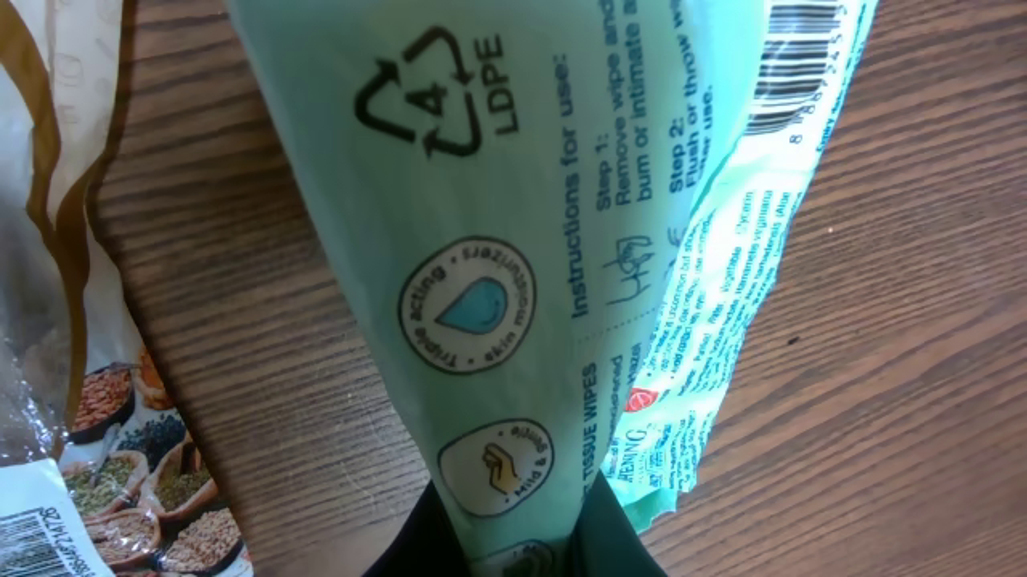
Prompt: In three-dimensional space, how far apart are the small printed label at pixel x=498, y=462 and the packet at pixel x=113, y=505?
[1] 5 centimeters
[2] 18 centimeters
[3] 3 centimeters
[4] 10 centimeters
Response: [4] 10 centimeters

Prompt: From the camera's point of view, which is nearer: the small printed label at pixel x=498, y=462 or the packet at pixel x=113, y=505?
[1] the packet
[2] the small printed label
Response: [2] the small printed label

